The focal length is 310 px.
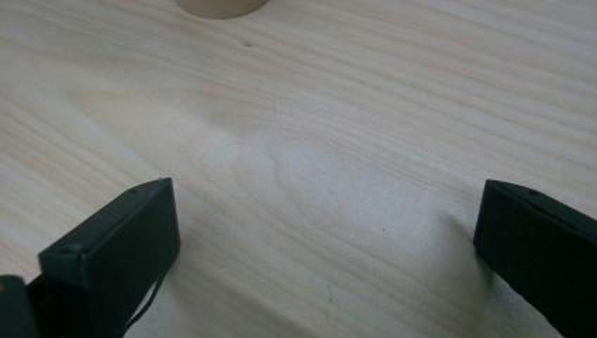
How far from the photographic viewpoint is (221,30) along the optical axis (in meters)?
0.141

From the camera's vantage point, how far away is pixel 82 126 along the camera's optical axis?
11.8 cm

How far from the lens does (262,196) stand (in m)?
0.104

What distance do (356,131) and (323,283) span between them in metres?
0.056

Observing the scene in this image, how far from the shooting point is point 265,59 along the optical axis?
0.435 ft

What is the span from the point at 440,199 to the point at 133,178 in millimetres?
107

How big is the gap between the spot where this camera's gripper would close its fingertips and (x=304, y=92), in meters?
0.042

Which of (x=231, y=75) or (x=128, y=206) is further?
(x=231, y=75)

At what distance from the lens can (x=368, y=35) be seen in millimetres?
139

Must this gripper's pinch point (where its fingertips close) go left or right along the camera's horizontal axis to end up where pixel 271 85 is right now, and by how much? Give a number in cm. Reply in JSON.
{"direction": "left", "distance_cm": 2.0}

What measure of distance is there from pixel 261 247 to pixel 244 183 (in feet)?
0.076

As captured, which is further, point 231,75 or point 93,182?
point 231,75

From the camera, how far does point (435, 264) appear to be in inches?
3.71

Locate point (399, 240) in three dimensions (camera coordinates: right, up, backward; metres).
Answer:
(0.033, -0.022, -0.098)

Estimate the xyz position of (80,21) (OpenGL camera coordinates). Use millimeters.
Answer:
(-104, 71, -145)

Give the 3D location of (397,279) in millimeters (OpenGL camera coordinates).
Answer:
(30, -33, -92)

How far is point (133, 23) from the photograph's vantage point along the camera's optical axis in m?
0.144

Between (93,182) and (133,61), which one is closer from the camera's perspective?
(93,182)

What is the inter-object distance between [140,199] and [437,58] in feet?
0.421

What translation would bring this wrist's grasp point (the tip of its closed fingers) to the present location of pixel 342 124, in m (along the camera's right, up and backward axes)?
(0.008, 0.026, -0.005)

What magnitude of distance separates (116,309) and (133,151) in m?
0.067

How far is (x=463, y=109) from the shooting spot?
0.395 ft

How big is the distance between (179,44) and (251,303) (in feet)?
0.375

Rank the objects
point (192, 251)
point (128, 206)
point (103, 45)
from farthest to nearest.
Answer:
1. point (103, 45)
2. point (192, 251)
3. point (128, 206)

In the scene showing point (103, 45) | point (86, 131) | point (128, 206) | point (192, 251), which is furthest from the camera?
point (103, 45)

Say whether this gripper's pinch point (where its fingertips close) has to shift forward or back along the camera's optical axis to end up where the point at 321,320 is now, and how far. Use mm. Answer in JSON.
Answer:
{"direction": "back", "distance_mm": 25}

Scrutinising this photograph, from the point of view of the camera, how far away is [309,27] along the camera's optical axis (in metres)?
0.141
